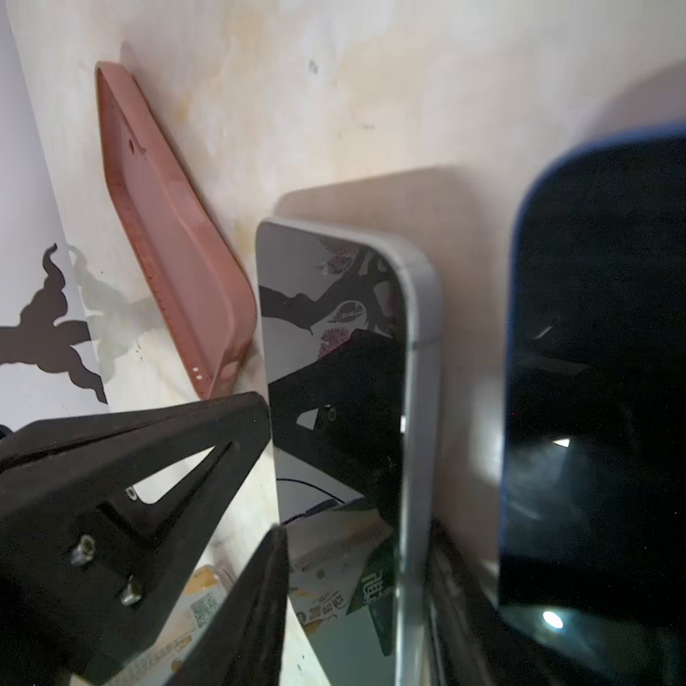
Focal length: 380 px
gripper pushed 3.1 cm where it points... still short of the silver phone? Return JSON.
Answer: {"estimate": false}
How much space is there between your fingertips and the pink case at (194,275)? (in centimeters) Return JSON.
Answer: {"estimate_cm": 13.4}
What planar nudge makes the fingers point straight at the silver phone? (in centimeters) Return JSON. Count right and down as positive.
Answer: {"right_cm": -0.2, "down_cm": -5.9}
